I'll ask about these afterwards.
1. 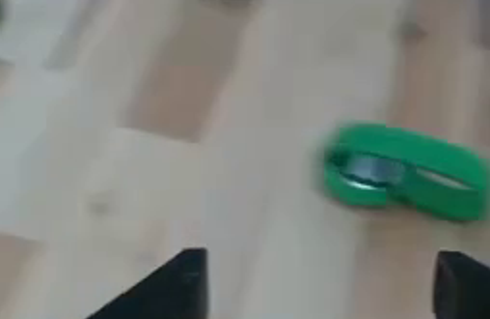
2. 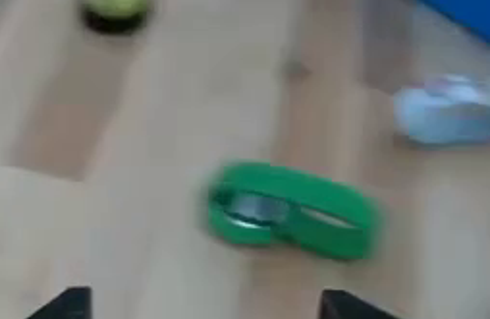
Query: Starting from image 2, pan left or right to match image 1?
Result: left
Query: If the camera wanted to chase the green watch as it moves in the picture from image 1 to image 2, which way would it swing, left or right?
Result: left
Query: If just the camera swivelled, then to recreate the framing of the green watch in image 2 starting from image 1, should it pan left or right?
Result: right
